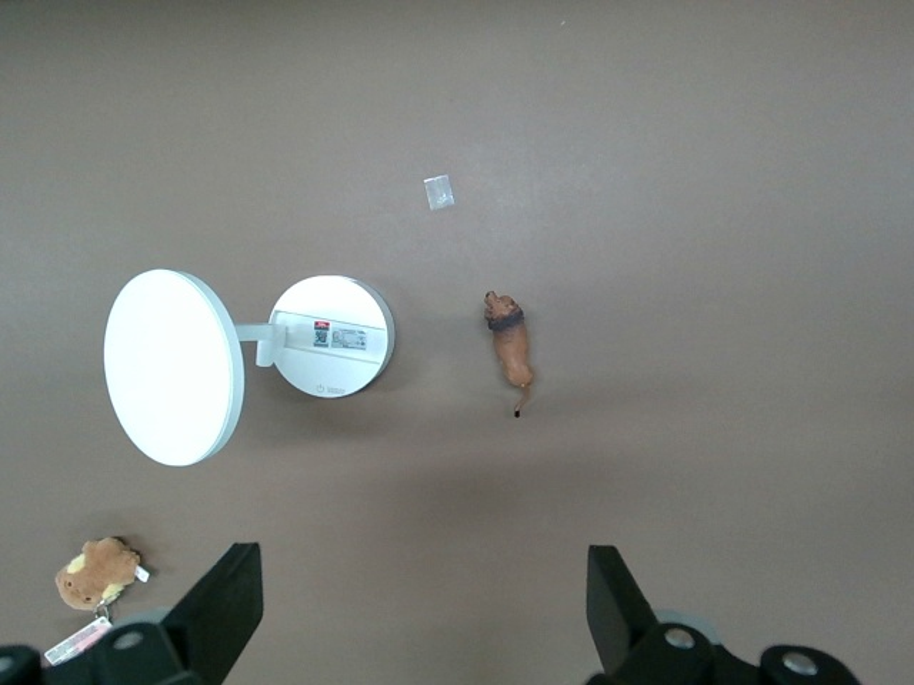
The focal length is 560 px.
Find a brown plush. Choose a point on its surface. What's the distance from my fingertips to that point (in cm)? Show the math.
Where the fingertips would meet: pixel (426, 557), depth ≈ 16.4 cm
Brown plush: pixel (93, 578), depth ≈ 57.7 cm
Ahead = object depth - fingertip depth = 57.7 - 16.4 = 41.3 cm
Right of the fingertips ≈ -37.7 cm
Down from the fingertips ≈ 18.0 cm
Total distance = √(ahead² + right² + down²) = √(41.3² + (-37.7)² + 18.0²) = 58.7 cm
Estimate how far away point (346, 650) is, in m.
0.604
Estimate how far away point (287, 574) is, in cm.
59.8
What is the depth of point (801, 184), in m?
0.515
